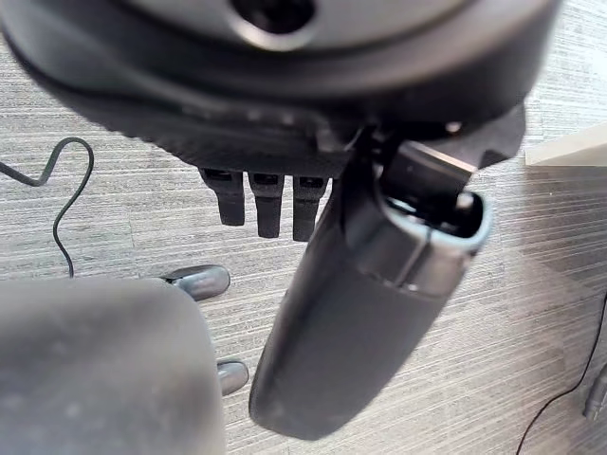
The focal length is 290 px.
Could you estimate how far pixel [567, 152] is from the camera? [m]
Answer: 0.807 meters.
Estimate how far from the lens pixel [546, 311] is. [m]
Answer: 0.887 meters.
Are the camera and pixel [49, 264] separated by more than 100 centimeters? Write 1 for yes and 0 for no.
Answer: 0
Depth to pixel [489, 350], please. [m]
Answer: 0.811 meters.
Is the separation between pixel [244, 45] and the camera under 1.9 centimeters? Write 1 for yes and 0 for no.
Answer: 0
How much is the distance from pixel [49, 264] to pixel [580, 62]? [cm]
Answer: 162.9 centimeters.
